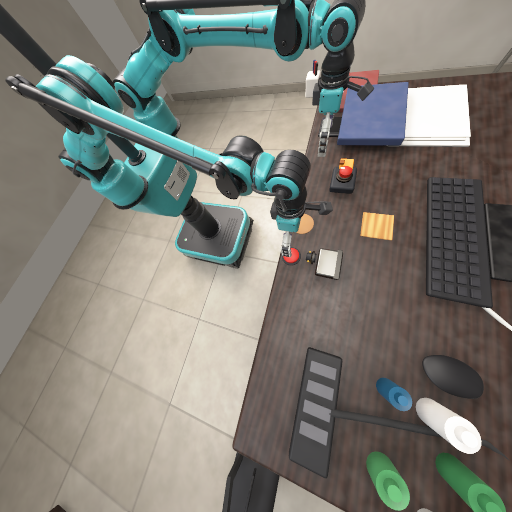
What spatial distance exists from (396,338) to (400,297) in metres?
0.12

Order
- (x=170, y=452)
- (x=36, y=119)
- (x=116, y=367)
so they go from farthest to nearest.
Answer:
(x=36, y=119)
(x=116, y=367)
(x=170, y=452)

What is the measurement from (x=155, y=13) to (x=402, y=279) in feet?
3.15

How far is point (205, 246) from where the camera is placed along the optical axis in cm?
139.2

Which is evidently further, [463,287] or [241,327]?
[241,327]

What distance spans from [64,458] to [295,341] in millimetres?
2104

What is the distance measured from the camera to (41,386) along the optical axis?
156.7 cm

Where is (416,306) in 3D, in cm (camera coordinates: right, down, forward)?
(48.7, 15.3, 54.6)

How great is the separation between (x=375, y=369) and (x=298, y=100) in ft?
8.59

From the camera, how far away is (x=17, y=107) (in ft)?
6.17

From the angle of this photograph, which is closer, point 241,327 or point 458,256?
point 458,256

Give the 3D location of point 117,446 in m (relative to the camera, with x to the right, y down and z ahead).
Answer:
(-0.985, 1.355, 1.279)

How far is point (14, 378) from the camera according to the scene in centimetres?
165.5

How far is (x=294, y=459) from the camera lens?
469 millimetres

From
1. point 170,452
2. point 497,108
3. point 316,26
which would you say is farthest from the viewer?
point 170,452

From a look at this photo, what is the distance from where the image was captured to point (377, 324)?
552 millimetres

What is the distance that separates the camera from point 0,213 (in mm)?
1905

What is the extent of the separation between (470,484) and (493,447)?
146 mm

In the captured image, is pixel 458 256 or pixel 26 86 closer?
pixel 26 86

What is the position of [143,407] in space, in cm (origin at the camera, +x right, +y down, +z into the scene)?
(-83.1, 111.9, 132.7)

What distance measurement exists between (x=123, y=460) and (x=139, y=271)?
54.21 inches

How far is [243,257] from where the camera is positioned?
1.51 metres

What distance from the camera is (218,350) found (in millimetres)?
1345
